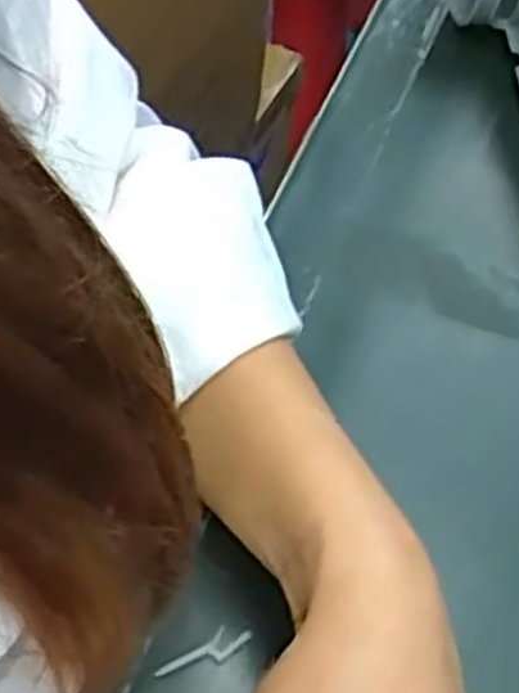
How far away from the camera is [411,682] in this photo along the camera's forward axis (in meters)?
0.216

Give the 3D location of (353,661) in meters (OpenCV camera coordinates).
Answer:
(0.021, 0.069, 0.219)

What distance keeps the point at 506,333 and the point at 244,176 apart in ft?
0.382

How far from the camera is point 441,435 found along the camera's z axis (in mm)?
352

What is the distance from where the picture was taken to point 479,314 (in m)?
0.371

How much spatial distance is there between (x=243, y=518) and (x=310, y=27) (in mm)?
970

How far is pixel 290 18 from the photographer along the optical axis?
1139 millimetres

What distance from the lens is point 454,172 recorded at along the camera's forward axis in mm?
412

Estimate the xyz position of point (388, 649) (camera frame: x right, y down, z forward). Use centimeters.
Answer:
(2.9, 6.7, 22.0)

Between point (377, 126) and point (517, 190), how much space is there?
65 millimetres

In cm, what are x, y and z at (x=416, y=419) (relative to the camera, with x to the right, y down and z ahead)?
(5.7, 2.6, 35.5)

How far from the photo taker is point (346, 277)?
372 millimetres

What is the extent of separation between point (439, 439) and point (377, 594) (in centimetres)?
13.1

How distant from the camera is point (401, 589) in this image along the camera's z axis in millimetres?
232

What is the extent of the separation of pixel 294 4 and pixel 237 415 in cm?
95.4

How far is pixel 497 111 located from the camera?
432 mm

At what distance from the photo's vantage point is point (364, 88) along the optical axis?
17.22 inches
